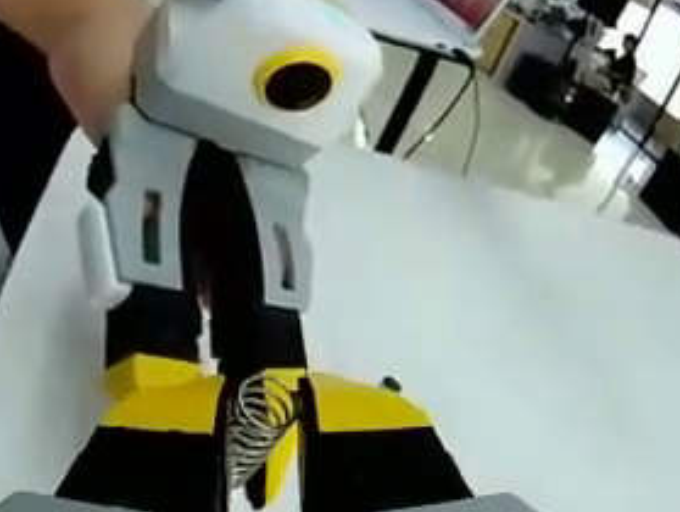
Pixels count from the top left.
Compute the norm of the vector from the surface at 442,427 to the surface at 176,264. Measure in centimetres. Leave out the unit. 24.5
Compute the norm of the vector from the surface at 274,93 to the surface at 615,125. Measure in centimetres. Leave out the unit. 588.9
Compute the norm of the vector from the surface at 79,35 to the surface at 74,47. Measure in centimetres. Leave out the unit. 0.6
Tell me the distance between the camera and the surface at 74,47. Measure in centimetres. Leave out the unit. 19.1
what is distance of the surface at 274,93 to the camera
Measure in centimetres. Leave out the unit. 16.3
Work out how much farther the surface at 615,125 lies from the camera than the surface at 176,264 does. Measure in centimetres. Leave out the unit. 485.5
